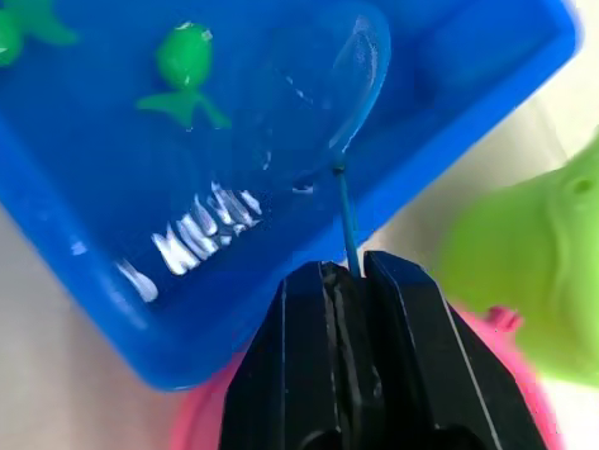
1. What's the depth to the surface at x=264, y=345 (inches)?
2.6 in.
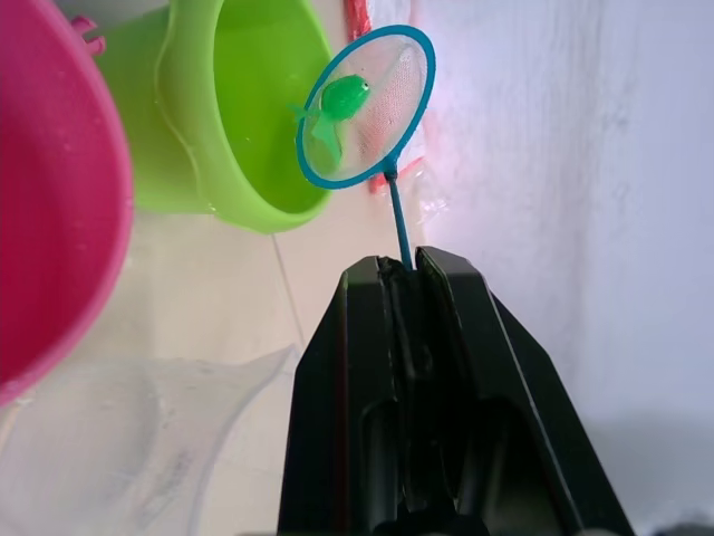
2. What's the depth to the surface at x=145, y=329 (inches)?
9.7 in.
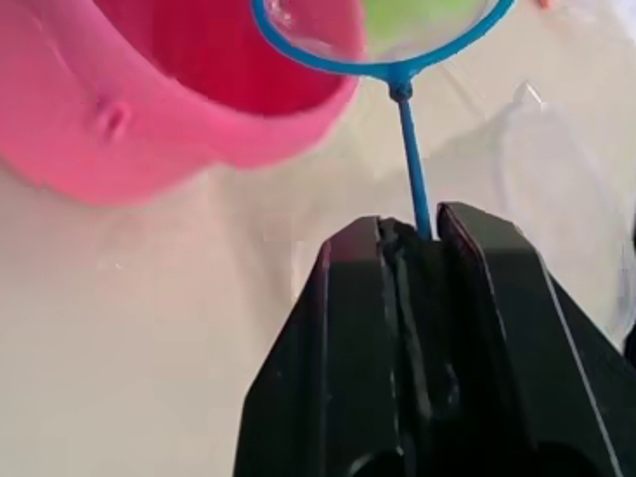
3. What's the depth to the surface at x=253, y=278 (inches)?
10.6 in.
